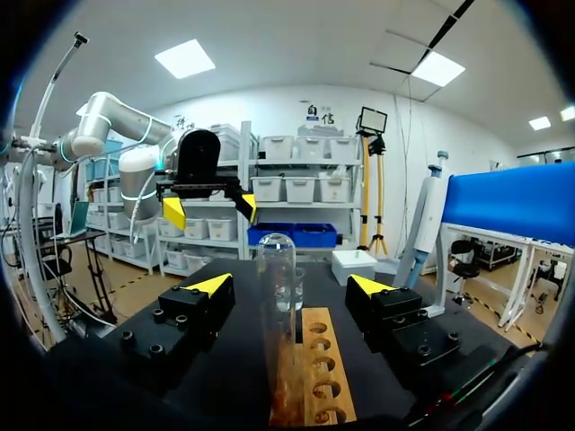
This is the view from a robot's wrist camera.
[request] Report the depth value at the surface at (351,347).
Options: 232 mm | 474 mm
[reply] 232 mm
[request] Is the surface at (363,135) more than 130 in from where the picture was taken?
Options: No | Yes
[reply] No
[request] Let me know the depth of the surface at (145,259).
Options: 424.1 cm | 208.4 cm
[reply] 208.4 cm
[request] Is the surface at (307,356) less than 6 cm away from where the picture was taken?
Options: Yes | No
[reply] No
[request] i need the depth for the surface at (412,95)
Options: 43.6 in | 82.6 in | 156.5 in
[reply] 82.6 in
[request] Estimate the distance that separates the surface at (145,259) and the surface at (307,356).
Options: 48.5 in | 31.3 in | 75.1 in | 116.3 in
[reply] 116.3 in
